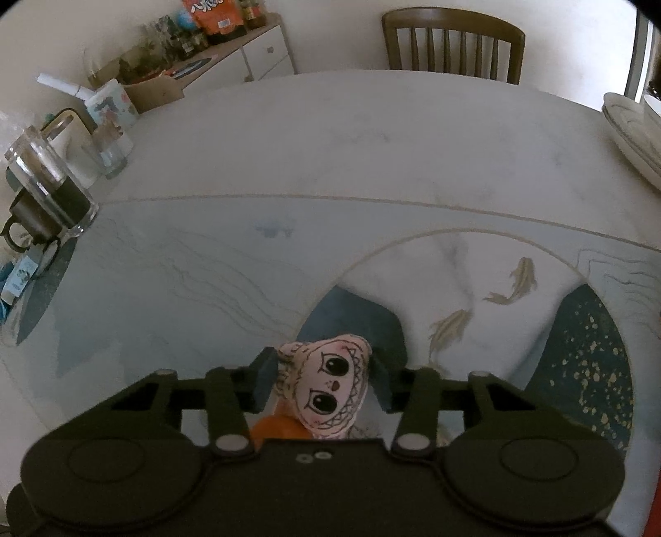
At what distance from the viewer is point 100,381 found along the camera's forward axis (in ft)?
0.678

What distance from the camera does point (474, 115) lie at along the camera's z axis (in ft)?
0.963

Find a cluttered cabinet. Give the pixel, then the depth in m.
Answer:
[231,46], 0.667 m

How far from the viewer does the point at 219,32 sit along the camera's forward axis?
2.293 feet

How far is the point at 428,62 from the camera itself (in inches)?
31.33

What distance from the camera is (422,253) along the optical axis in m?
0.212

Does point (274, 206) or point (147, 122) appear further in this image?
point (147, 122)

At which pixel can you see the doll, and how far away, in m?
(330, 393), 0.129 m

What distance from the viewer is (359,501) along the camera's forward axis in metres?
0.041

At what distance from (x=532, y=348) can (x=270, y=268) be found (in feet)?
0.638

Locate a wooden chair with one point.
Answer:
(453, 20)

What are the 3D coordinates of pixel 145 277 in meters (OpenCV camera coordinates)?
(-0.172, -0.004, 0.257)

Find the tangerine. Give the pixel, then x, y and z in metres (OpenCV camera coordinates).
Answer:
(277, 428), at (-0.023, 0.068, 0.131)

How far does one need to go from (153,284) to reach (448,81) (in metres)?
0.453

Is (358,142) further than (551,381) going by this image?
Yes

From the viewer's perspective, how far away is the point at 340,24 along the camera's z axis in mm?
785

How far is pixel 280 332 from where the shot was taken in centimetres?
20.2

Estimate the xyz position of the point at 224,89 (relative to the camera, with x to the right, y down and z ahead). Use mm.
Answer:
(-195, -371, 485)

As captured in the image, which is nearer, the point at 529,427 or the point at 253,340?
the point at 529,427

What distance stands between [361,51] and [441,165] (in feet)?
3.056

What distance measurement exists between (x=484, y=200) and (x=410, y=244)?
0.270 feet

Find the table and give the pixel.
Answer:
(330,164)
